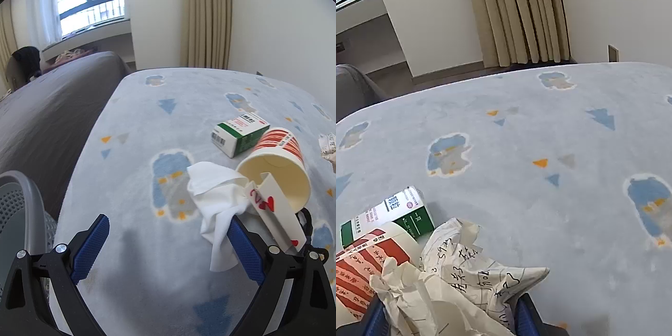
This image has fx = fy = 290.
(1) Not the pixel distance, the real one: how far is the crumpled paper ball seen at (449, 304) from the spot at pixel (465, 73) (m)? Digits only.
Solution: 1.961
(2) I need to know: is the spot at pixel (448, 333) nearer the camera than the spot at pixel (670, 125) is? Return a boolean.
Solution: true
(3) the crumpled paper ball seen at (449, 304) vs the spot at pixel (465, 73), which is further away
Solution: spot at pixel (465, 73)
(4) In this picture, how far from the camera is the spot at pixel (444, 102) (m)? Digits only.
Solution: 0.461
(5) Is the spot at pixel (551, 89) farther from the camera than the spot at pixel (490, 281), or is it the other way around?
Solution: spot at pixel (551, 89)
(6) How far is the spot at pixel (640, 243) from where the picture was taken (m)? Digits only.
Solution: 0.204
